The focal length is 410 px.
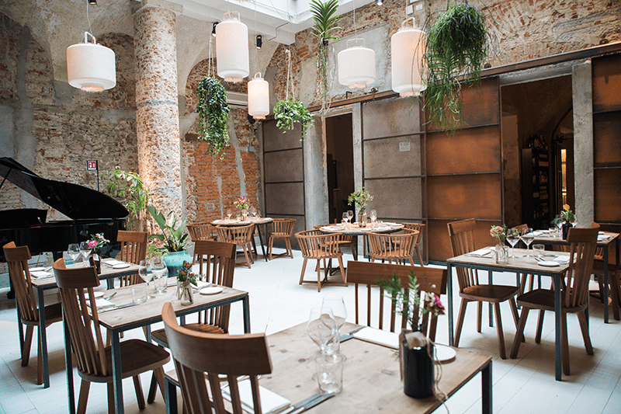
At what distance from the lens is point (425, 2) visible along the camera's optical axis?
23.0ft

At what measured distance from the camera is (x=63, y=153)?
24.7ft

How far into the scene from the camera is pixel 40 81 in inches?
287

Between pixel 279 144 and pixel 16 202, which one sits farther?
pixel 279 144

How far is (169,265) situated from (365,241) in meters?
4.80

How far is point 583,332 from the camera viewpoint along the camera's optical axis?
3.22m

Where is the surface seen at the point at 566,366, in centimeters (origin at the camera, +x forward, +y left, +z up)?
(297, -185, -115)

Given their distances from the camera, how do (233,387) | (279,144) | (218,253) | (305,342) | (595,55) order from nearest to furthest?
(233,387) < (305,342) < (218,253) < (595,55) < (279,144)

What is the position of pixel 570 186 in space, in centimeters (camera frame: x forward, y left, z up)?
(1077, -681, 55)

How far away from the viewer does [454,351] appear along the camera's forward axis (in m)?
1.59

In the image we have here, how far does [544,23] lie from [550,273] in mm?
4653

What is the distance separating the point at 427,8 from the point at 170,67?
4.55 meters

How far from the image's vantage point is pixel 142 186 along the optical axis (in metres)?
7.14

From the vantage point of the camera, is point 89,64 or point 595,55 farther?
point 595,55

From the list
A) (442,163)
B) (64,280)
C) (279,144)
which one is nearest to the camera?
(64,280)

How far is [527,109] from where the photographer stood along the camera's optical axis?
9414 mm

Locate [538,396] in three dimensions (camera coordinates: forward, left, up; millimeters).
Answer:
(2686, -1491, -1240)

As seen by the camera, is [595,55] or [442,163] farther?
[442,163]

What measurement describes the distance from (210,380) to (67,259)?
11.2ft

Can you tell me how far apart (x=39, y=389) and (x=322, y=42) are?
5041mm

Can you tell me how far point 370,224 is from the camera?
21.5ft

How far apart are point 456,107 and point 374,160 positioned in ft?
11.0

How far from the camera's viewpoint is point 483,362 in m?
1.50
